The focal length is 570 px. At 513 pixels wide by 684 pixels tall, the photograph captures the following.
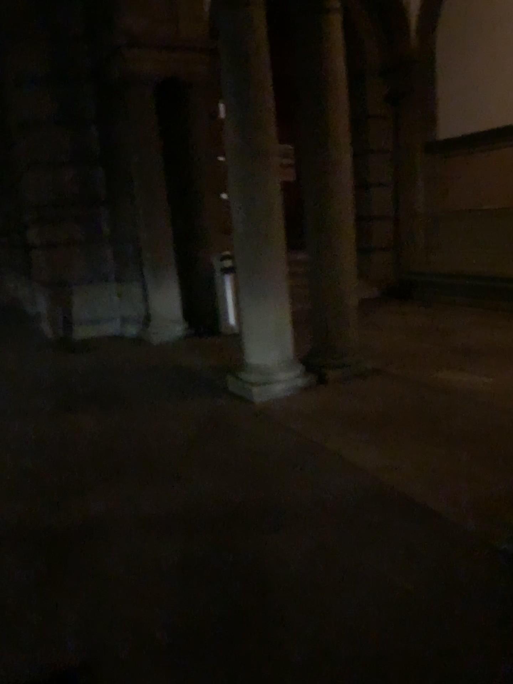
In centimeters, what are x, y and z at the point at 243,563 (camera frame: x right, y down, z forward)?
(-5, 97, 242)

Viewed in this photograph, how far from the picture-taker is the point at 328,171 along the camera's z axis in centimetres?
467

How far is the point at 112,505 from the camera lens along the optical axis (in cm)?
302

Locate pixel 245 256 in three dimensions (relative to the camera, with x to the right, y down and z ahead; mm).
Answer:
(-76, -618, 4543)

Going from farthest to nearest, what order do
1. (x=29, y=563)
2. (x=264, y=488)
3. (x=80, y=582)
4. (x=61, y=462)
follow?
(x=61, y=462) > (x=264, y=488) > (x=29, y=563) > (x=80, y=582)

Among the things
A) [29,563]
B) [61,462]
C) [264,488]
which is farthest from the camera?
[61,462]

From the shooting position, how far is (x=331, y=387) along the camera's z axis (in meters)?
4.61

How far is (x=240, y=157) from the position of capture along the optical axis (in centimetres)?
435

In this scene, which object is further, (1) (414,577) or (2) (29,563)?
(2) (29,563)

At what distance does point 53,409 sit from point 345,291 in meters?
2.61

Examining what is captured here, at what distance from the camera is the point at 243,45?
13.7 feet

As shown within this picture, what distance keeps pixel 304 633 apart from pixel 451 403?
2.39m

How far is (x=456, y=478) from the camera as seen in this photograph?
115 inches

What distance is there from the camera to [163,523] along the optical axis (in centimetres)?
279

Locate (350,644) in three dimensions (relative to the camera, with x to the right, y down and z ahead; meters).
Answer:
(0.32, 1.04, 1.93)

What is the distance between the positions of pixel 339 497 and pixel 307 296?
94.8 inches

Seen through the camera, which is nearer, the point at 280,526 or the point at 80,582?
the point at 80,582

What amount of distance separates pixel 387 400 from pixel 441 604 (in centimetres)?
220

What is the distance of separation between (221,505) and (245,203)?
7.92 ft

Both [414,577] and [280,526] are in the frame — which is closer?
[414,577]

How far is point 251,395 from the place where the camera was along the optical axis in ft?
14.9

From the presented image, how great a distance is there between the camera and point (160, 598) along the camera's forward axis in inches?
89.1

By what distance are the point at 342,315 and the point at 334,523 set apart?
252 centimetres
